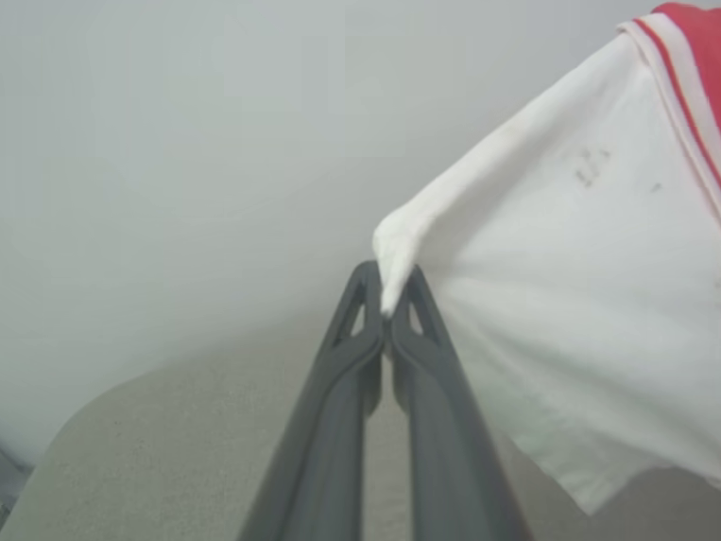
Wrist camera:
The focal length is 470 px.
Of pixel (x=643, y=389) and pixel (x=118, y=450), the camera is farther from pixel (x=118, y=450).
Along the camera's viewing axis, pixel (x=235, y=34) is 479 millimeters out.
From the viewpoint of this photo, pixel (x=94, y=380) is 736 millimeters away.
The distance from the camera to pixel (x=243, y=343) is 532 millimeters.
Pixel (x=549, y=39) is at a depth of 483 millimeters.
